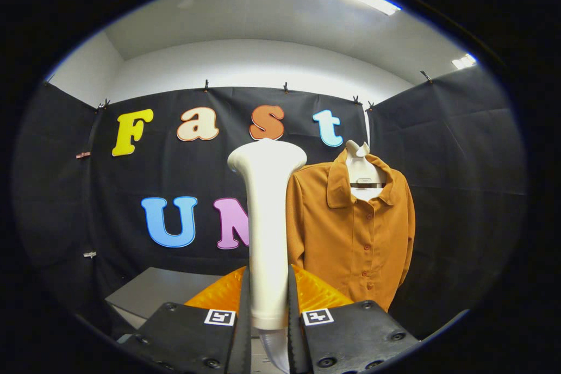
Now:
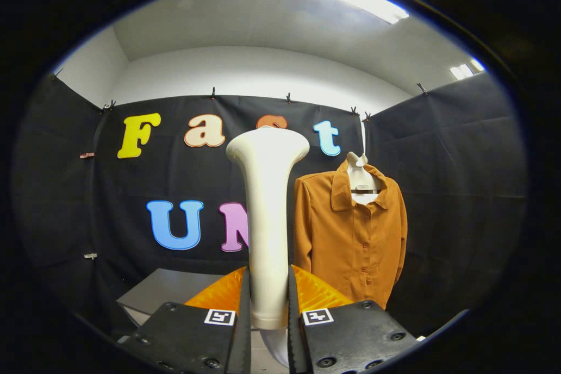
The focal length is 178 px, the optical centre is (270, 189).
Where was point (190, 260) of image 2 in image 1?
[186, 258]
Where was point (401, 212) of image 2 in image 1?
[409, 209]
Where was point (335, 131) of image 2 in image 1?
[337, 121]
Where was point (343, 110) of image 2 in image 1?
[345, 99]
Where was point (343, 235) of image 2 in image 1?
[341, 235]
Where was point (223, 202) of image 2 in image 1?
[218, 197]
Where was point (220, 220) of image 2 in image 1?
[215, 217]
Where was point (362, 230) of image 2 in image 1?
[363, 230]
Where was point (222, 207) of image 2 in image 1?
[217, 203]
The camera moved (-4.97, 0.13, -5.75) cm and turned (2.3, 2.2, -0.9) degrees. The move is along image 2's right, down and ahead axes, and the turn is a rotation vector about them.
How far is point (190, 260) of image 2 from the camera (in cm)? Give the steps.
Same point in image 1: (186, 258)
Lens distortion: too large to triangulate
Estimated depth ≈ 84.8 cm
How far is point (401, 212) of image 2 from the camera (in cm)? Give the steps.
Same point in image 1: (409, 209)
Lens distortion: too large to triangulate
Estimated depth ≈ 52.2 cm
